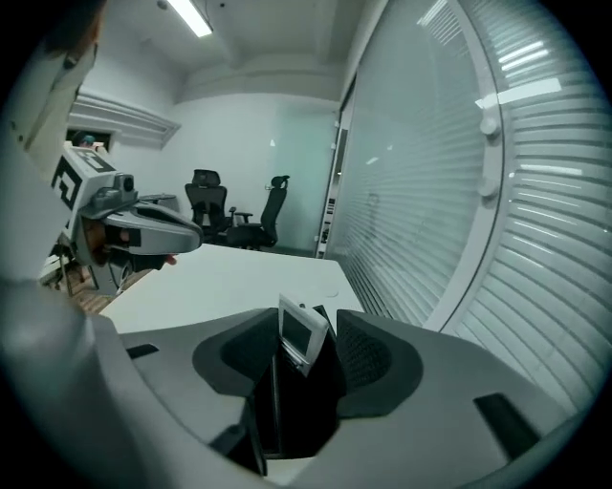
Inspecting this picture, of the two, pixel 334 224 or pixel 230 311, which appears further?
pixel 334 224

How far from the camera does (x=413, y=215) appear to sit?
0.325 metres

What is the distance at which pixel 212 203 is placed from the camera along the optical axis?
62.31 inches

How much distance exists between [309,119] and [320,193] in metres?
1.093

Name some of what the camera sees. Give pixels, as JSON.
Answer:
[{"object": "upright white remote control", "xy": [301, 333]}]

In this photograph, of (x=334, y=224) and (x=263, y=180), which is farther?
(x=263, y=180)

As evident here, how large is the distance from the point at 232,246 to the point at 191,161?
6.337ft

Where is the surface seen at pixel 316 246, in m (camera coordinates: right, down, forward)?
(0.120, 0.084, 2.343)

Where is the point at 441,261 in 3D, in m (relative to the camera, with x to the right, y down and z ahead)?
(0.263, 0.039, 0.228)

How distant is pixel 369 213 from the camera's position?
588mm

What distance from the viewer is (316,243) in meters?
2.324

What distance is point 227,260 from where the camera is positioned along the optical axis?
46.7cm

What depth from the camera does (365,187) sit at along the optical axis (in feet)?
2.142

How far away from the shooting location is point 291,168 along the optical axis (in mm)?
1948

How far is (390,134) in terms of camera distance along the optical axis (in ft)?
1.427

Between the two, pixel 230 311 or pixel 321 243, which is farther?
pixel 321 243

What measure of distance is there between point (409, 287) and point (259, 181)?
2227 millimetres

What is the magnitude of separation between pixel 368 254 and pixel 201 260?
62.2 centimetres
